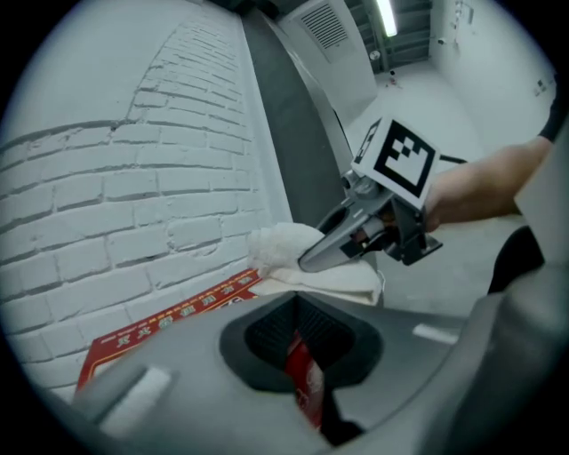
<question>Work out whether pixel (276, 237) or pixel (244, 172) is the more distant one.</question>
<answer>pixel (244, 172)</answer>
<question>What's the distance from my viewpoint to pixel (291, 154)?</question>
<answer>16.5 inches</answer>
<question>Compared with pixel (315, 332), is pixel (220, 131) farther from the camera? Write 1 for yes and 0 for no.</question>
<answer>1</answer>
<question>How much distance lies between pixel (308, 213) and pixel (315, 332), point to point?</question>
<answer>14.6 inches</answer>
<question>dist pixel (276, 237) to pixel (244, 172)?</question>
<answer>12.3 inches</answer>
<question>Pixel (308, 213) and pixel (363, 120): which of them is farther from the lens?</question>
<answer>pixel (363, 120)</answer>
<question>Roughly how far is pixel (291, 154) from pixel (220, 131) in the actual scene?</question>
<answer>9.3 inches</answer>
